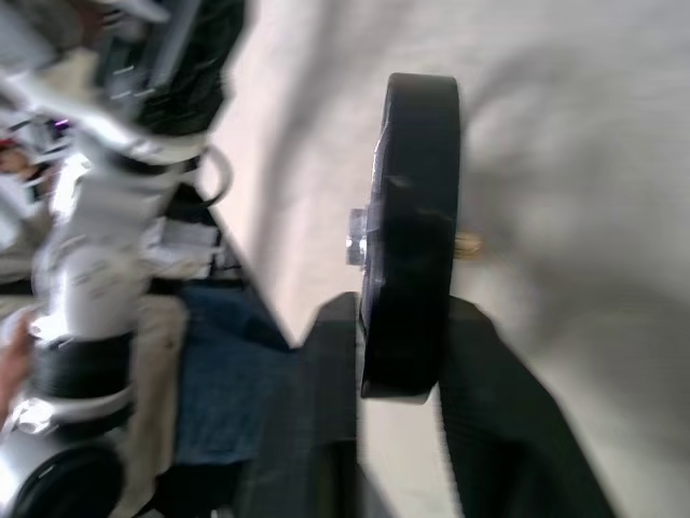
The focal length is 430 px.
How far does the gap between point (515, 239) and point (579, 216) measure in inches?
0.78

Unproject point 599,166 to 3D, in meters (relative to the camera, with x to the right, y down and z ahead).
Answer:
(0.069, -0.024, 0.112)

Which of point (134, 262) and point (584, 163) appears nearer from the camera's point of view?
point (584, 163)

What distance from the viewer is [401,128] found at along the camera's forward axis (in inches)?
3.20

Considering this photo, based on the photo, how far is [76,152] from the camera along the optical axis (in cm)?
23.4

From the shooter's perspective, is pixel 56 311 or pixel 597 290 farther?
pixel 56 311

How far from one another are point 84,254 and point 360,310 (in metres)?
0.229

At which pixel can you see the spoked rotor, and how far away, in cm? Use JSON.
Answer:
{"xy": [415, 215], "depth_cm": 7.2}

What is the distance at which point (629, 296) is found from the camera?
10.6cm

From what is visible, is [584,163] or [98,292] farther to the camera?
[98,292]

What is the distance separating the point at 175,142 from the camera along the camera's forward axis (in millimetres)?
226

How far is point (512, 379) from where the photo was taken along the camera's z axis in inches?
2.64

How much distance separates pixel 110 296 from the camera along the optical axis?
264mm

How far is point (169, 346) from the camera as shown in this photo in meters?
0.853

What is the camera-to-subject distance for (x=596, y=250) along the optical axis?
0.367ft

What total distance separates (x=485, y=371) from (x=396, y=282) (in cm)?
2.0

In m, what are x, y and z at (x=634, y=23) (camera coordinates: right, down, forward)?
(0.076, -0.061, 0.109)

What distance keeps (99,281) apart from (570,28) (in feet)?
0.868
